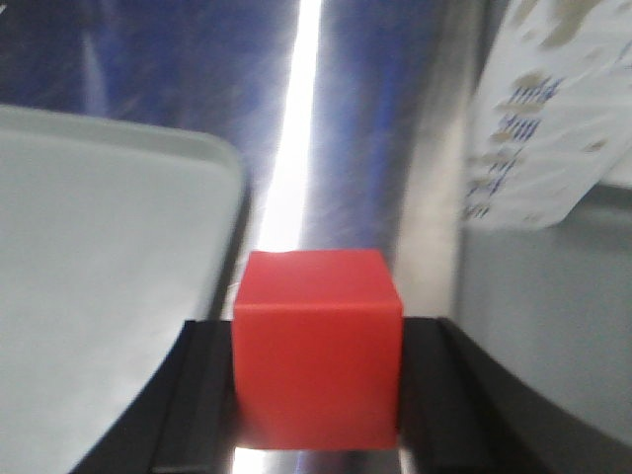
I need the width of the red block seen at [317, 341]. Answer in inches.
About 1.4 inches

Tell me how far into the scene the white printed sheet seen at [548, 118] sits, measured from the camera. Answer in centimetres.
About 78.7 centimetres

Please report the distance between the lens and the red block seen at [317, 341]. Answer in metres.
About 0.100 metres

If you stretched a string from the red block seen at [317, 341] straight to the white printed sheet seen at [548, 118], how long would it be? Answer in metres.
About 0.803 metres

